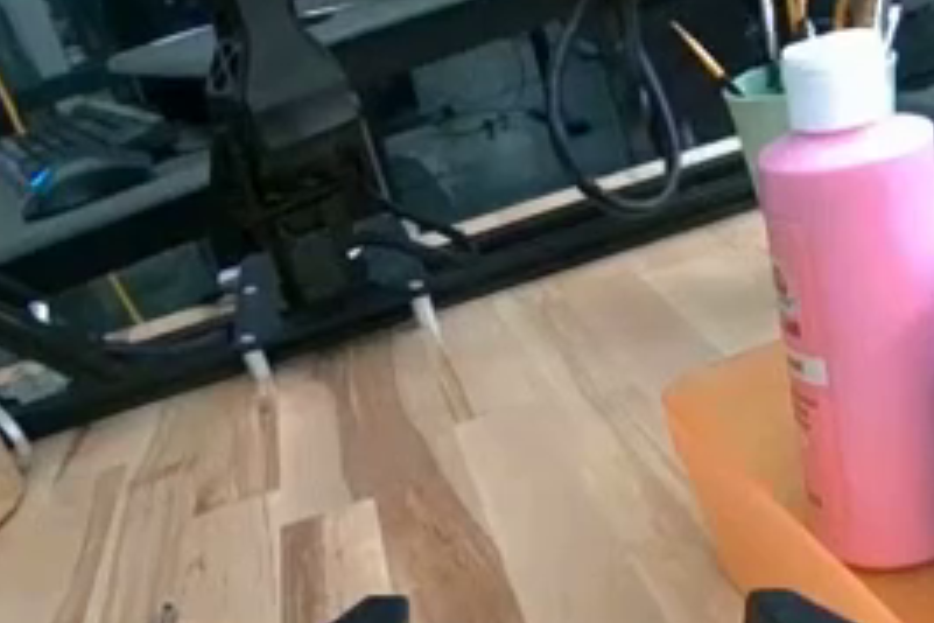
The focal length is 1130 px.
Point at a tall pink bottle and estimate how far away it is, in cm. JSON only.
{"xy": [851, 173], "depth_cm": 30.5}
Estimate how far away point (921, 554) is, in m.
0.360
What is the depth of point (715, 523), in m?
0.371
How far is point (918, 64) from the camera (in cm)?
361.5
